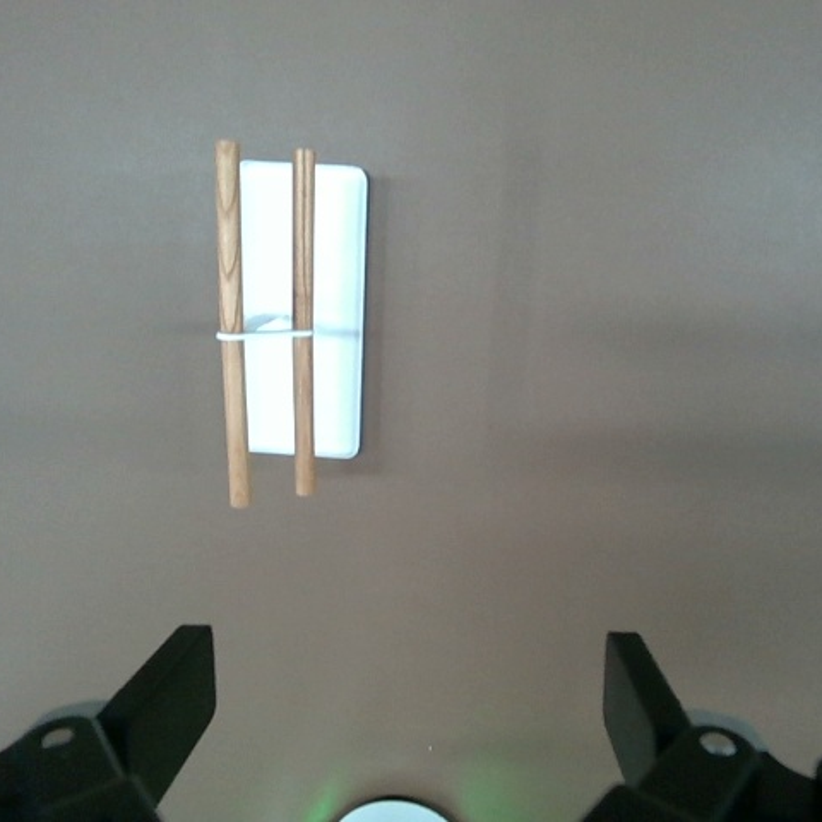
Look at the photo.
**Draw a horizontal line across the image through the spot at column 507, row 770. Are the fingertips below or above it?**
Above.

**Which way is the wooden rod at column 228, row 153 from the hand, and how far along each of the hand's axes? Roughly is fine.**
5 inches left, then 8 inches up, then 10 inches forward.

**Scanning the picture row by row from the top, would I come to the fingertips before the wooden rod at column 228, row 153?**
No.

